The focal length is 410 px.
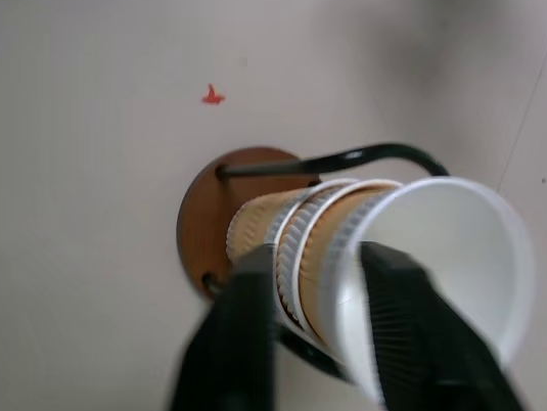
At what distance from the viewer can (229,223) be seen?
0.246m

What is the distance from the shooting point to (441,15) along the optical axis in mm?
315

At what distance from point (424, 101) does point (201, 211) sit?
197mm

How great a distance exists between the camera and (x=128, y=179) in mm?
226

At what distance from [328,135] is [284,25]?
0.251 feet

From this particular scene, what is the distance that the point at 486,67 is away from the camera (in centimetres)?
34.2

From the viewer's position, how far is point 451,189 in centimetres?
11.4

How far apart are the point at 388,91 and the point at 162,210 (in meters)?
0.184

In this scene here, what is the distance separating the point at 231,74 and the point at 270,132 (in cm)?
4.3

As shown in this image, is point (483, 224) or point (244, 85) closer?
point (483, 224)

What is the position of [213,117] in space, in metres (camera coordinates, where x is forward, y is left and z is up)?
(0.244, 0.036, 0.053)

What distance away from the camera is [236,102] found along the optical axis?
249 millimetres

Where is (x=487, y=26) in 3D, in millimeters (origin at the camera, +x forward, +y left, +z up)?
(338, -180, 151)

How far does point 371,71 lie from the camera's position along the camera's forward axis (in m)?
0.291

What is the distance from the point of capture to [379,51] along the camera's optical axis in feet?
0.958

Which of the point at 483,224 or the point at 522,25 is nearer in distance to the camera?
the point at 483,224

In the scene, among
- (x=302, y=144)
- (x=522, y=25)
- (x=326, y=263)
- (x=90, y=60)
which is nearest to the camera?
(x=326, y=263)

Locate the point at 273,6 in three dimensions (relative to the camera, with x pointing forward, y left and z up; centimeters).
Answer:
(25.4, 0.0, 12.5)

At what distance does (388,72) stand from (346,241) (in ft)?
0.738

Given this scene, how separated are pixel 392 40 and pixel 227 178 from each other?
16.4cm

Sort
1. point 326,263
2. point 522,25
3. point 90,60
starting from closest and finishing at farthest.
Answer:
point 326,263 < point 90,60 < point 522,25

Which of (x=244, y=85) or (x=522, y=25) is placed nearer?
(x=244, y=85)

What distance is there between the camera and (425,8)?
0.308 meters
